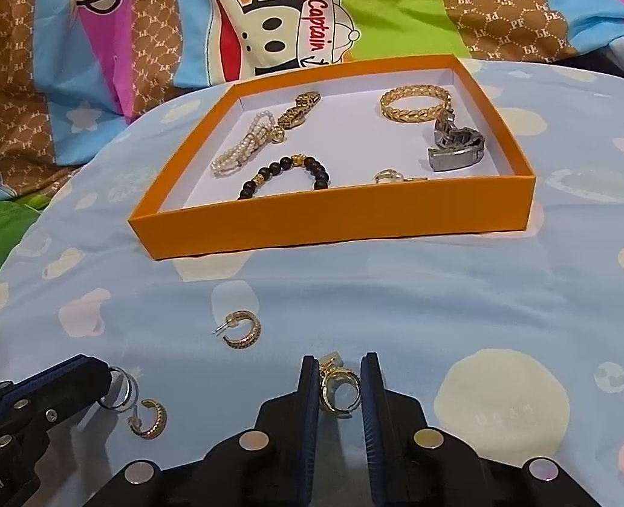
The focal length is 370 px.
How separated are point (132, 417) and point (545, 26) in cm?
52.8

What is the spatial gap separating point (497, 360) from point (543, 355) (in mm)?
19

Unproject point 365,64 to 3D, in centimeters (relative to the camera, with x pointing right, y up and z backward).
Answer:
(4.5, 17.1, -30.4)

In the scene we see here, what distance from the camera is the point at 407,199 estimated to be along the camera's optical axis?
16.0 centimetres

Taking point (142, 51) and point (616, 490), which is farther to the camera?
point (142, 51)

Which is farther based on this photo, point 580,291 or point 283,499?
point 580,291

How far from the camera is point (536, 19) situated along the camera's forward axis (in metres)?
0.326

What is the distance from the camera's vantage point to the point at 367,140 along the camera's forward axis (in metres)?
0.253

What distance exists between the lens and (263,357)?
149 mm

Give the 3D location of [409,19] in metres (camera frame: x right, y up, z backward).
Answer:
(0.124, 0.320, -0.425)

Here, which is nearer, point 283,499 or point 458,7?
point 283,499

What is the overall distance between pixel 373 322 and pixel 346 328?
11 millimetres

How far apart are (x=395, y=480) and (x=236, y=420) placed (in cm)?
8.3

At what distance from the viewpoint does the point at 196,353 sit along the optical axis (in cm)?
15.9

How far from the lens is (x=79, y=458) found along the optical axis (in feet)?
0.429

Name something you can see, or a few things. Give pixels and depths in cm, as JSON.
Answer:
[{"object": "orange tray", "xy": [338, 227], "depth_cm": 17.6}, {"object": "gold earring", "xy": [338, 393], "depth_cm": 12.9}]

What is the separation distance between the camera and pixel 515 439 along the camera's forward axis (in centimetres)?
9.9

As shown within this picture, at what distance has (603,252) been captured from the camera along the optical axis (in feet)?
0.456
